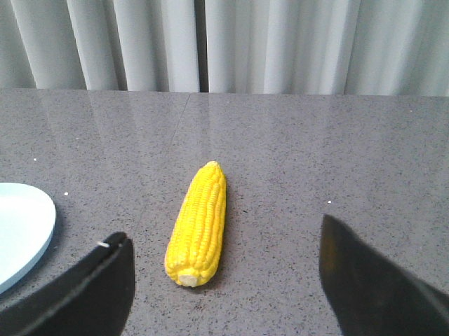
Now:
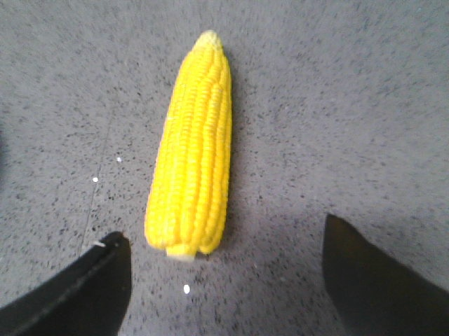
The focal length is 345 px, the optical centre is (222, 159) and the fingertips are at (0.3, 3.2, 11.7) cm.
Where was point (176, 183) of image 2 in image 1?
[188, 229]
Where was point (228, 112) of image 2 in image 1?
[223, 199]
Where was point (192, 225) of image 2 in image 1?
[198, 251]
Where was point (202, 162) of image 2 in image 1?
[206, 219]
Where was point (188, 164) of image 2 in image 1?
[196, 220]
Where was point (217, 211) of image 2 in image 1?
[214, 248]
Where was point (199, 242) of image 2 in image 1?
[201, 264]
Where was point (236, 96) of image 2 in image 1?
[229, 200]
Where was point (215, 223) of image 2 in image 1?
[212, 255]
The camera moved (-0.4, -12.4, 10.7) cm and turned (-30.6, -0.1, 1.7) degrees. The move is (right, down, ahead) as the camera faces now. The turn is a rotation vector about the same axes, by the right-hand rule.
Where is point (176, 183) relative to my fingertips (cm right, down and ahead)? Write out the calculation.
In image 1: (188, 229)
Lens distortion: small
Without the rotation = (188, 229) rotated by (30.6, 0.1, -1.7) degrees = (187, 40)
Disparity in y = 40 − 183 = -143 px
Pixels from centre = 40 − 159 = -119 px
Depth = (focal length × move down − pixels from centre × move ahead) ÷ disparity = (345 × (-12.4) − (-119) × 10.7) ÷ (-143) = (-4278 − (-1273.3)) ÷ (-143) = -3004.7 ÷ (-143) = 21.0 cm
Right of the camera = (x − centre x) × depth ÷ focal length = (176 − 222) × 21.0 ÷ 345 = -2.8 cm
Down from the camera = (y − centre y) × depth ÷ focal length = (183 − 159) × 21.0 ÷ 345 = 1.5 cm
From the fingertips = (right, down, depth) − fingertips = (-2.8, 1.5, 21.0) − (0.3, 3.2, 11.7) = (-3.1, -1.7, 9.3) cm
Would closing now pinch that exact spot? no
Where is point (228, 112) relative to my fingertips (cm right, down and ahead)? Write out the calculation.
In image 1: (223, 199)
Lens distortion: small
Without the rotation = (223, 199) rotated by (30.6, 0.1, -1.7) degrees = (222, 5)
Disparity in y = 5 − 112 = -107 px
Pixels from centre = 5 − 159 = -154 px
Depth = (focal length × move down − pixels from centre × move ahead) ÷ disparity = (345 × (-12.4) − (-154) × 10.7) ÷ (-107) = (-4278 − (-1647.8)) ÷ (-107) = -2630.2 ÷ (-107) = 24.6 cm
Right of the camera = (x − centre x) × depth ÷ focal length = (228 − 222) × 24.6 ÷ 345 = 0.4 cm
Down from the camera = (y − centre y) × depth ÷ focal length = (112 − 159) × 24.6 ÷ 345 = -3.4 cm
From the fingertips = (right, down, depth) − fingertips = (0.4, -3.4, 24.6) − (0.3, 3.2, 11.7) = (0.1, -6.6, 12.9) cm
Would closing now pinch that exact spot? no
